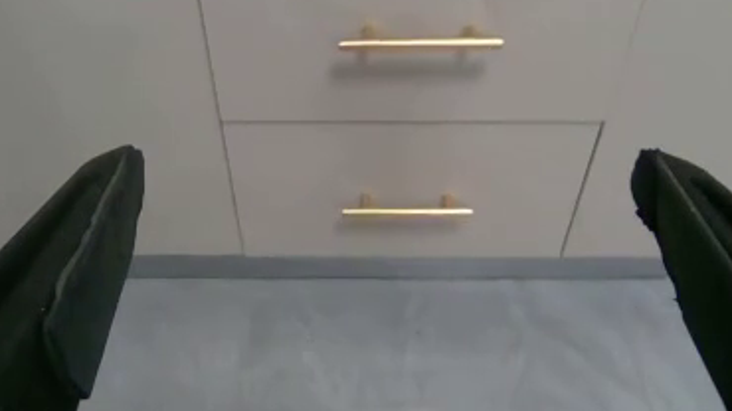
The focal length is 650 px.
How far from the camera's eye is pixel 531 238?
0.856 metres

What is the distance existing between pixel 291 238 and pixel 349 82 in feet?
0.861

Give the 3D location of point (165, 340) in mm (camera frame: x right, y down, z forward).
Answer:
(-253, 170, 810)

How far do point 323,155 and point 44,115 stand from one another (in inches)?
11.86

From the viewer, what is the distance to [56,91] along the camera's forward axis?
64.7cm

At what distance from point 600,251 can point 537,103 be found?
293mm

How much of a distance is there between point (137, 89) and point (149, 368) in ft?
1.145

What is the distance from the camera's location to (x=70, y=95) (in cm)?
64.9

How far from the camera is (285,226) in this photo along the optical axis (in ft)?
2.699

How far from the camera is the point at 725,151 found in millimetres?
743

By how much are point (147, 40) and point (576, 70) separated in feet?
1.390

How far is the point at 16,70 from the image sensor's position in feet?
2.055

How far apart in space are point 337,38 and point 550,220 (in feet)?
1.244

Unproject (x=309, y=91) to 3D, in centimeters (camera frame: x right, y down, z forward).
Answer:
(-5.9, -11.8, 66.5)

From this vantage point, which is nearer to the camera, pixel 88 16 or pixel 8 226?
pixel 88 16

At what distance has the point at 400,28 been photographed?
61.3 centimetres

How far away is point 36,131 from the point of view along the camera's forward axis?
686 mm

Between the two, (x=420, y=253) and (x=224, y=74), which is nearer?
(x=224, y=74)

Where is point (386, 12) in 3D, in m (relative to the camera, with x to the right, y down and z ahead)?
(0.019, -0.181, 0.600)

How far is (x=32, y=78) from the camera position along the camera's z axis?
0.634 metres

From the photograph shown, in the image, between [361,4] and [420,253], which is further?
[420,253]
